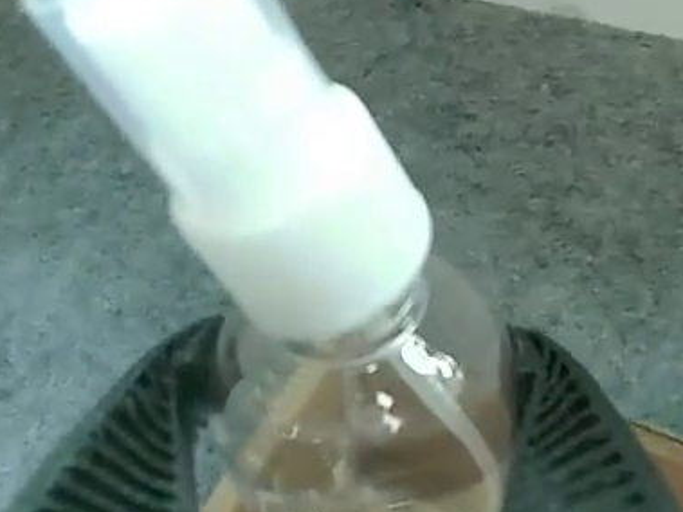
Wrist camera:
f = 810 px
Input: Out of the spot at 80,271 and the spot at 656,401, which is closer in?
Output: spot at 656,401
Input: How far from the camera would you say the spot at 557,431 is? Answer in inches. Number only.
Output: 3.7
Input: How much distance lies between the spot at 656,401 and the spot at 137,201, point to point? Answer in inches. Number only.
Output: 6.1
Input: Of the spot at 8,229 and the spot at 629,312, which has the smaller depth?
Output: spot at 629,312
Input: Camera distance of the spot at 137,201? Answer in inches. Number only.
Output: 9.7
Input: Find the distance between the spot at 36,334 and the camera. Answer in inches. Number only.
Output: 8.7
